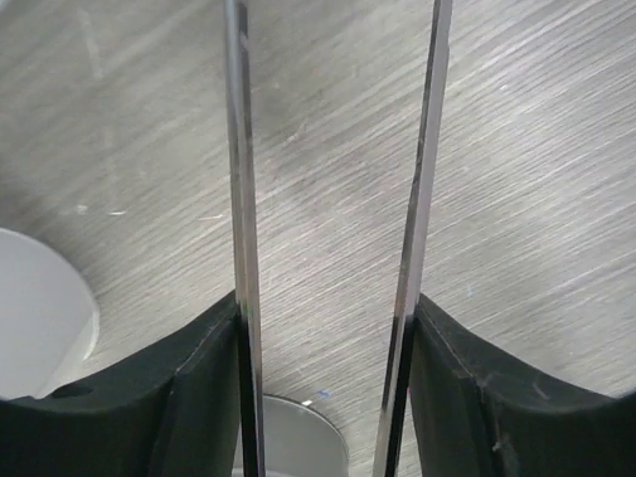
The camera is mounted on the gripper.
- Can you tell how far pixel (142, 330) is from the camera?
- 29.3 cm
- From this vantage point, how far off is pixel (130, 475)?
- 6.2 cm
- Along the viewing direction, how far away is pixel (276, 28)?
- 22.0 cm
